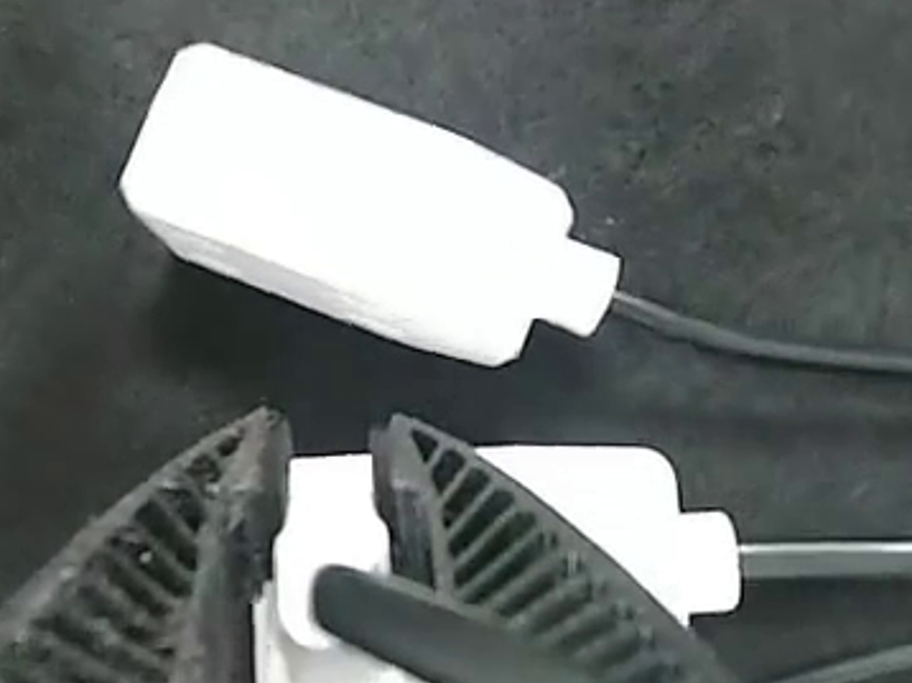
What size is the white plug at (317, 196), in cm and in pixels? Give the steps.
Real size ≈ 5.5 cm
Edge pixels: (141, 130), (606, 305)
Size in the image = √((606 − 141)² + (305 − 130)²) = 497 px
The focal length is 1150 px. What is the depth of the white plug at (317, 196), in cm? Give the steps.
Depth = focal length × real size / size in the image = 1150 × 5.5 / 497 = 12.7 cm
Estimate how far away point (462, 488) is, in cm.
11.7
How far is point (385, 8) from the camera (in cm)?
16.2
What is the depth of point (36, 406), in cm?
15.5
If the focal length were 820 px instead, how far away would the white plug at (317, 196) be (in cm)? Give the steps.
Depth = focal length × real size / size in the image = 820 × 5.5 / 497 = 9.1 cm
